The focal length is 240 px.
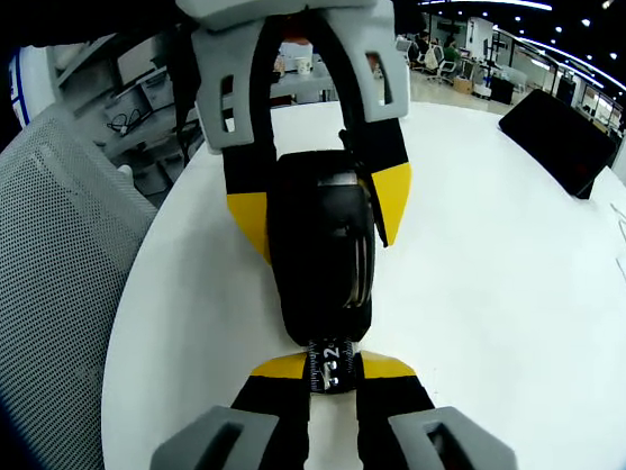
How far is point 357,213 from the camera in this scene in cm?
8.8

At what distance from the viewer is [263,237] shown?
11.7 centimetres

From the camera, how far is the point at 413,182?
0.721ft

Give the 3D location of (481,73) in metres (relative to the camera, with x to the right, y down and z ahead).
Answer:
(2.901, -2.909, 2.677)

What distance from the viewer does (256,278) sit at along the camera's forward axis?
16.4 cm

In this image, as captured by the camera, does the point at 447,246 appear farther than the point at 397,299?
Yes

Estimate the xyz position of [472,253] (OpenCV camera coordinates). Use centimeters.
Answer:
(12.4, 1.4, 15.6)

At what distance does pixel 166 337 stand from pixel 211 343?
1.56 inches

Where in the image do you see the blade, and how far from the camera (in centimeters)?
(330, 369), 10.0 centimeters

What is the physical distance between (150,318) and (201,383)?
0.237ft

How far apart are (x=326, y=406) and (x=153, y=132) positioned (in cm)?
125.4

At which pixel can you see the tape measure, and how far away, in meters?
[319, 247], 0.089 meters

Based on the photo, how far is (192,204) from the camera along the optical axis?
236 mm

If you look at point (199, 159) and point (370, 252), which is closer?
point (370, 252)

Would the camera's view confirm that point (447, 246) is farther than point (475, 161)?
No

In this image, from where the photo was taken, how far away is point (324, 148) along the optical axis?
281mm

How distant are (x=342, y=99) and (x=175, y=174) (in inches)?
63.21

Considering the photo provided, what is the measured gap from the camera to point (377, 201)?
0.113 m

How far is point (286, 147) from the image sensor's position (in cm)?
29.3
